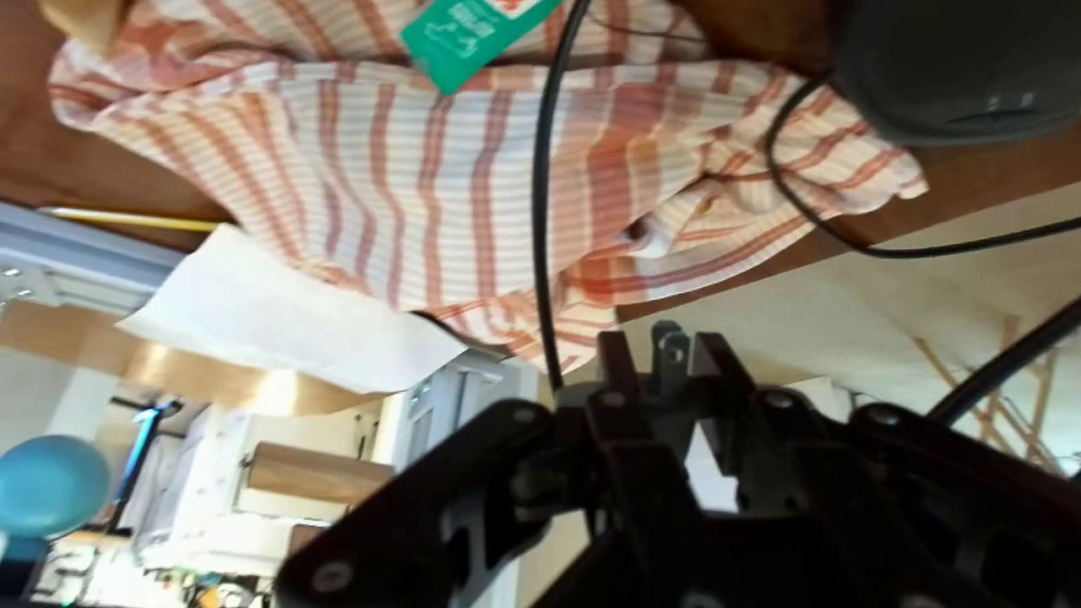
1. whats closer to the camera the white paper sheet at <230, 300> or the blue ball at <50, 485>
blue ball
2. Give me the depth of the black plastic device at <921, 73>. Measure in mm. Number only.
232
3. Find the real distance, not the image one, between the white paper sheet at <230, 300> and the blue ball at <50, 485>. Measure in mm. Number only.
169
